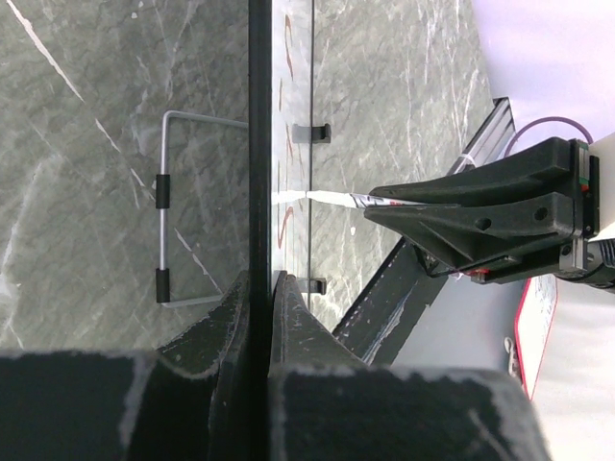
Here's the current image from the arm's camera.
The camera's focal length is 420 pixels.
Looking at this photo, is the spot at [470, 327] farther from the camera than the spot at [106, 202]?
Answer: yes
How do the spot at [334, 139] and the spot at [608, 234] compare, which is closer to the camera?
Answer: the spot at [608, 234]
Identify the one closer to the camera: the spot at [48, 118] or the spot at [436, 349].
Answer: the spot at [48, 118]
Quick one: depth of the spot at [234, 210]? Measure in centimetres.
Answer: 36.7 centimeters
